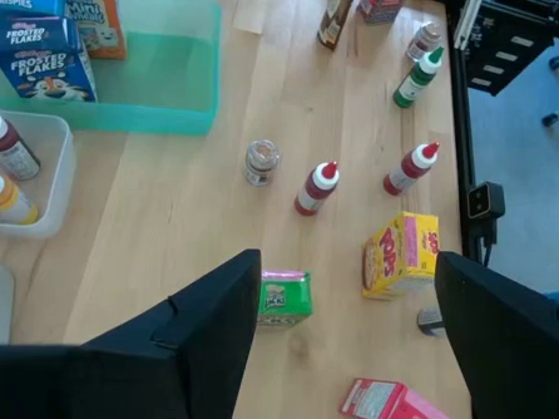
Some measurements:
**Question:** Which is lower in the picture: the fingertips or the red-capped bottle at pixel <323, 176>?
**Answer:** the fingertips

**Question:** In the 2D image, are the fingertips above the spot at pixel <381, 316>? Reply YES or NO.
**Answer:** YES

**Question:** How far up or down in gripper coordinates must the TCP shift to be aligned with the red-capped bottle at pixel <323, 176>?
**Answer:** down 0.076 m

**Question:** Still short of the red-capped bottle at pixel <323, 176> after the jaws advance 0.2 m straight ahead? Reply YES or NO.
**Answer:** YES

